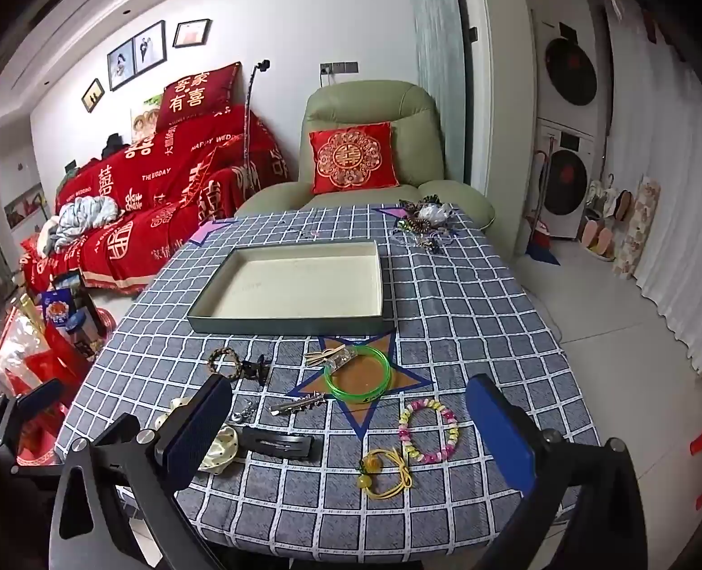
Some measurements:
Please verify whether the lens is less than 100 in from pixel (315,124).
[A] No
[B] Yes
[B]
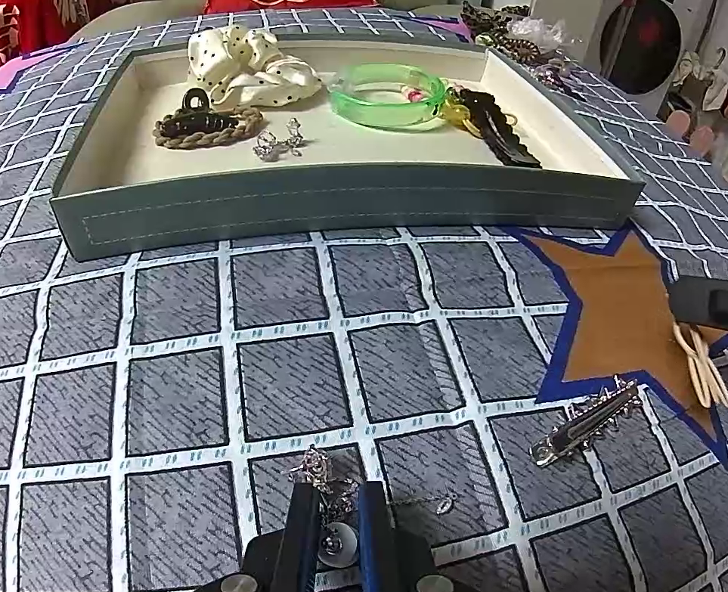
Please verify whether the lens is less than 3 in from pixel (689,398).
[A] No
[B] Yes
[A]
